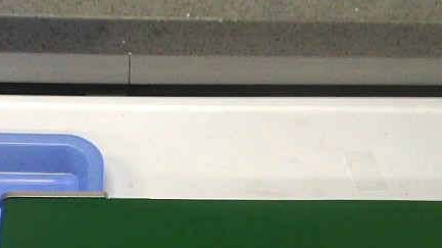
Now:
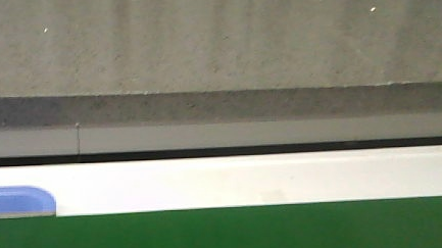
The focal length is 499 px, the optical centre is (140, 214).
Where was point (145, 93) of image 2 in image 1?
[220, 20]
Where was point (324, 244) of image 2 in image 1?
out of view
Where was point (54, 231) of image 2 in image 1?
[100, 217]
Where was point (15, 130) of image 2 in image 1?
[57, 55]
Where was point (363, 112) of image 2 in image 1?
out of view
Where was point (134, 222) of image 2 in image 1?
[199, 213]
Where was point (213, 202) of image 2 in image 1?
[287, 163]
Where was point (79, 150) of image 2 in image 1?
[130, 80]
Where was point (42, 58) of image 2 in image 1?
out of view
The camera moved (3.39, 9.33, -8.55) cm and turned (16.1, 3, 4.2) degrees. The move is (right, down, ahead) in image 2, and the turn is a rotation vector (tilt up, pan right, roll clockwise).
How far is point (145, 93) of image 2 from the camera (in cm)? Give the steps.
In image 1: (220, 20)
Lens distortion: small
Without the rotation = (220, 20) rotated by (-16.1, -3, -4.2) degrees = (181, 166)
Parallax in y = 166 - 93 = 73 px
Pixels from centre = 166 - 214 = -48 px
Depth = (focal length × move down - pixels from centre × move ahead) / parallax = (499 × 9.33 - (-48) × (-8.55)) / 73 = (4655.67 - 410.4) / 73 = 4245.27 / 73 = 58.2 cm
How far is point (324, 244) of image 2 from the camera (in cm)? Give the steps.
In image 1: out of view, so can't triangulate
Estimated depth ≈ 43.2 cm
